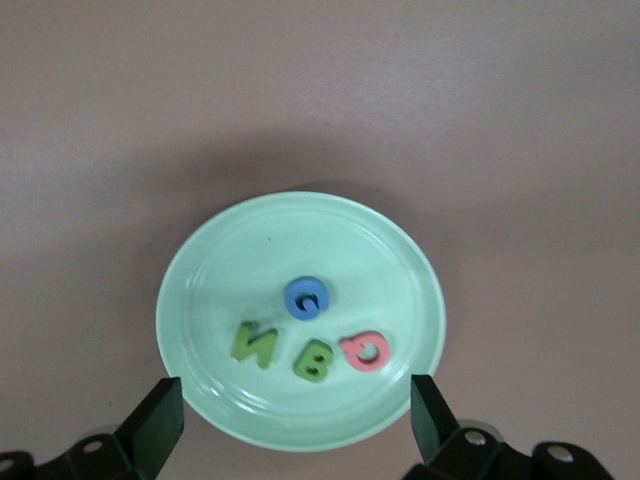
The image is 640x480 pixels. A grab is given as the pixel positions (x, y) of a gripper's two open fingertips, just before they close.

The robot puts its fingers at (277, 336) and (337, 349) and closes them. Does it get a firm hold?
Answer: No

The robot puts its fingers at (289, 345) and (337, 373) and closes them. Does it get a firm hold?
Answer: Yes

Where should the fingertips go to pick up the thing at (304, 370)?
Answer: [[286, 346], [342, 369]]

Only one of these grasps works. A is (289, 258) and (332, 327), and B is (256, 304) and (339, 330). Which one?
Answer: A

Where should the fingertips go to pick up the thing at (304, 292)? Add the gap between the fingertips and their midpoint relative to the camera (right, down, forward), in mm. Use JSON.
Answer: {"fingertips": [[269, 293], [344, 297]], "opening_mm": 55, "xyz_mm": [-11, 40, 283]}

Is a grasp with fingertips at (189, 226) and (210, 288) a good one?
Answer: No

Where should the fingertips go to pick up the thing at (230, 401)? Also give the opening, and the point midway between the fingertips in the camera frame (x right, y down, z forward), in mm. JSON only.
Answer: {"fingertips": [[151, 263], [234, 280]], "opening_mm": 59, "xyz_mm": [-91, 22, 272]}

